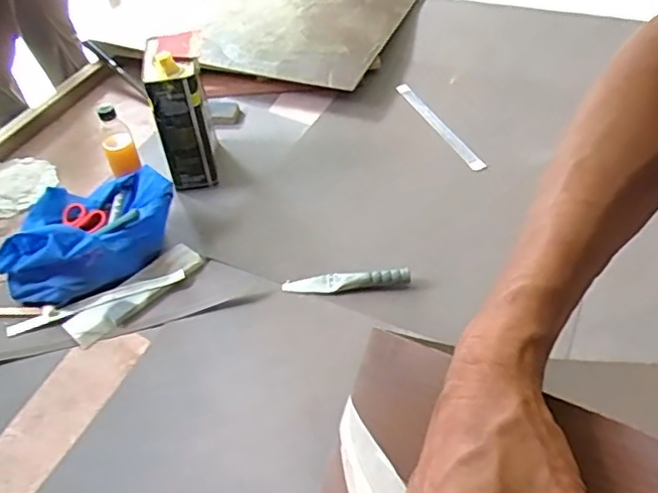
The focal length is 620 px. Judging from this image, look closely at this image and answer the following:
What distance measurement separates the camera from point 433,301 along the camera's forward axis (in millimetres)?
988

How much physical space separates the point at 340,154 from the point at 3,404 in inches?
30.70

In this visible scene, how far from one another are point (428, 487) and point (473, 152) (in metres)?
1.11

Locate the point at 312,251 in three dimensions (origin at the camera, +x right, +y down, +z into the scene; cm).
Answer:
(-3.1, 0.8, 114.9)

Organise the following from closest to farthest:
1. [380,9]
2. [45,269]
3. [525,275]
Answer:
[525,275] < [45,269] < [380,9]

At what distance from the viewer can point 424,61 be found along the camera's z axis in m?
1.48

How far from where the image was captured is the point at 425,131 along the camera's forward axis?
4.420 ft

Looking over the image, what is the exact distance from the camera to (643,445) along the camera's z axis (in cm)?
24.7

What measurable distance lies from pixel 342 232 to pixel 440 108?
1.407 ft

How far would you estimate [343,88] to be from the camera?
54.14 inches

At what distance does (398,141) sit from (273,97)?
1.017 feet

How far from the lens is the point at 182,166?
114.1 centimetres

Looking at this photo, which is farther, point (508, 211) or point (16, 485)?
point (508, 211)

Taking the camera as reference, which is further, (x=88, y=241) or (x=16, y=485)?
(x=88, y=241)

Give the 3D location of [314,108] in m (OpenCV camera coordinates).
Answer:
(-0.033, -0.309, 1.391)

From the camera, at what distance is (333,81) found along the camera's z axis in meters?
1.36

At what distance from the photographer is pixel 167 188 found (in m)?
1.07

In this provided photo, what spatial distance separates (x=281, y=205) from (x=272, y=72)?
36.8 centimetres

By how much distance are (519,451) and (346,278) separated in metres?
0.79

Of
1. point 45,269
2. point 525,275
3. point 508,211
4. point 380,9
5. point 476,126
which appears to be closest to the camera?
point 525,275

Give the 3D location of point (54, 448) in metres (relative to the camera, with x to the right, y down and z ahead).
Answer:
(-0.378, 0.278, 0.858)

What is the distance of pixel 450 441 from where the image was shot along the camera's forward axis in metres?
0.26

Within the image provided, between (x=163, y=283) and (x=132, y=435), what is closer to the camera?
(x=132, y=435)
